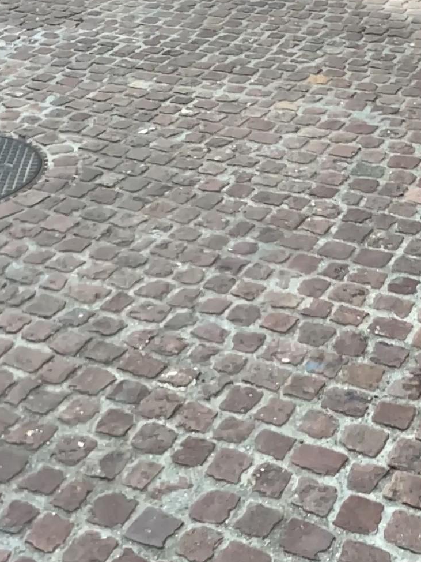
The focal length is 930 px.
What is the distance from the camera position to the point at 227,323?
7.96 feet

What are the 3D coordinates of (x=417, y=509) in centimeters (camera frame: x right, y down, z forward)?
(42, 46, 184)

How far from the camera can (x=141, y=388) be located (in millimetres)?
2194

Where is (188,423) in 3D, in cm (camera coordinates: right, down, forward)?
(-5, 32, 208)

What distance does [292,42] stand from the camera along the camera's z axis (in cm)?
445

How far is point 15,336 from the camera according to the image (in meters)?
2.39

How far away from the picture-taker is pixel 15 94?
3964mm

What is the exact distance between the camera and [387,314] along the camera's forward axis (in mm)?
2452

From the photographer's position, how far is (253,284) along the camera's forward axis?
8.51ft

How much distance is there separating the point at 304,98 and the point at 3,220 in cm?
144

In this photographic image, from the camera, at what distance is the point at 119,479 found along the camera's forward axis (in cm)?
193

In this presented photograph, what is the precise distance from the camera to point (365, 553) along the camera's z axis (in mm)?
1746

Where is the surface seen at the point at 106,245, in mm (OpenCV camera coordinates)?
(-313, -105, 2805)
